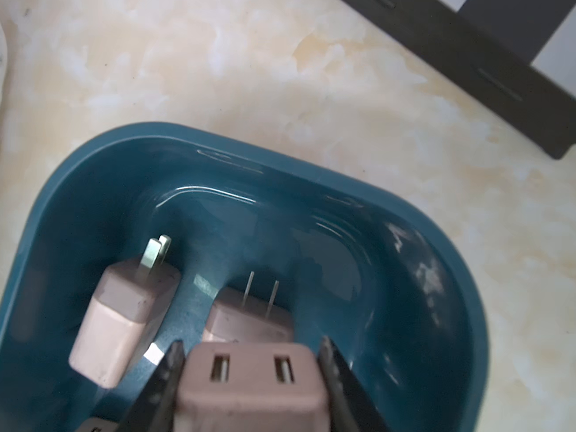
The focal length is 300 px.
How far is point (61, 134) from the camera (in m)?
0.18
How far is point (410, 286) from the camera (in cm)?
12.9
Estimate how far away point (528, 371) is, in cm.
15.1
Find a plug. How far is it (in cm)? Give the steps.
Position in the image: (250, 418)
Edge pixels: (176, 405), (328, 405)
Size in the image = 328 − 176 = 152 px
Real size ≈ 3.3 cm
Depth = focal length × real size / size in the image = 300 × 3.3 / 152 = 6.5 cm
